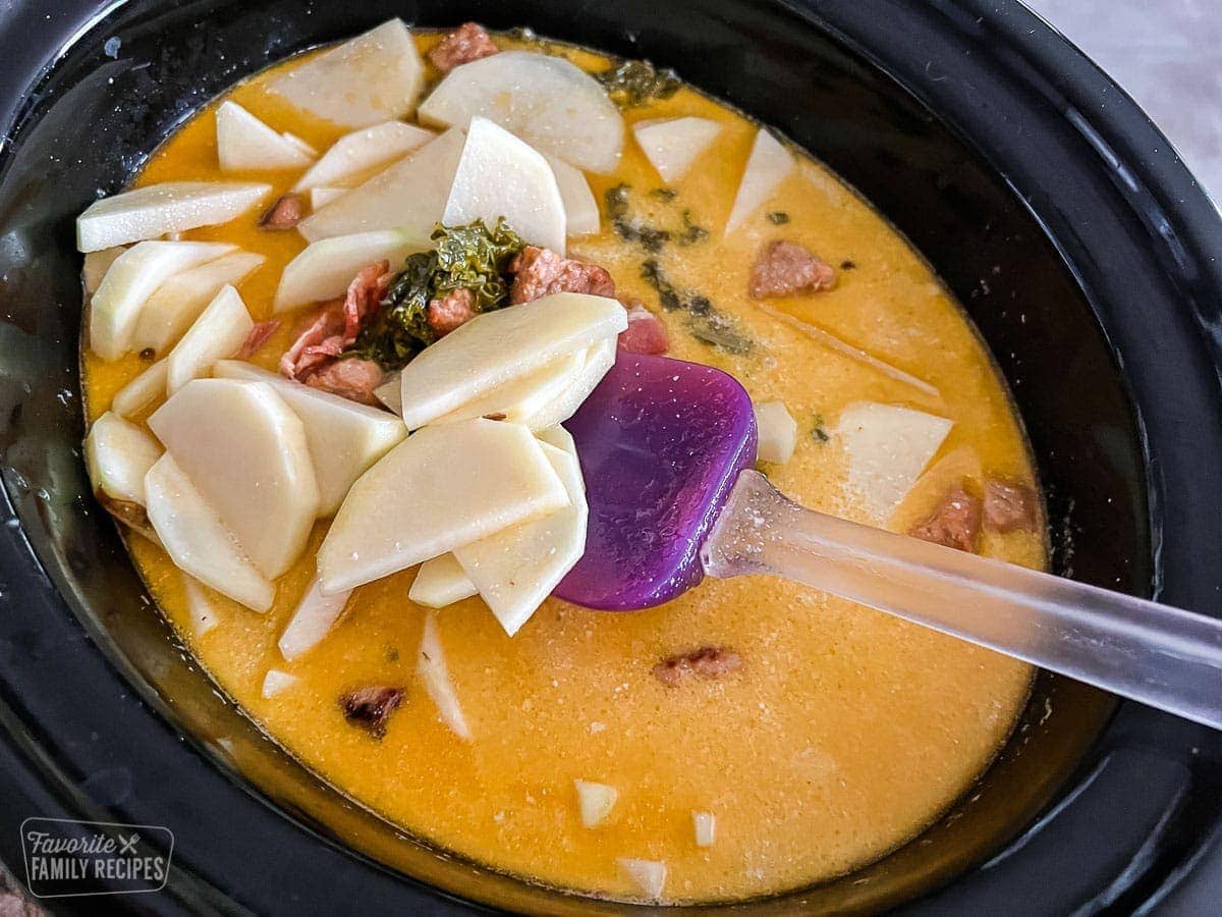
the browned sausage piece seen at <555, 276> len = 2.7cm
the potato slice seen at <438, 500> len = 5.5cm
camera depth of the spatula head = 33.3cm
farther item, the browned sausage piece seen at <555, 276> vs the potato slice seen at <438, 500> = The browned sausage piece
